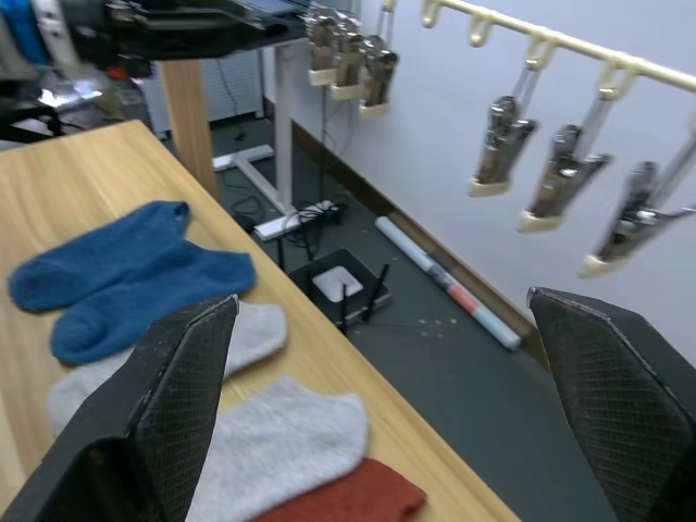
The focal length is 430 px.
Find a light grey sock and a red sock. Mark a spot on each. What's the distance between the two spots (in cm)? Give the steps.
Light grey sock: pixel (294, 439), depth ≈ 31.5 cm
Red sock: pixel (373, 494), depth ≈ 29.6 cm
Offset in the image plane ≈ 6.6 cm
Depth offset = 31.5 − 29.6 = 1.9 cm
Distance = √(offset in the image plane² + depth offset²) = √(6.6² + 1.9²) = 6.9 cm
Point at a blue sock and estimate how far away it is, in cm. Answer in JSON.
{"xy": [69, 272], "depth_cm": 40.9}
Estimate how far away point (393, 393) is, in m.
0.361
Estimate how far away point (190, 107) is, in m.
0.562
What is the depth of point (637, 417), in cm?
6.7
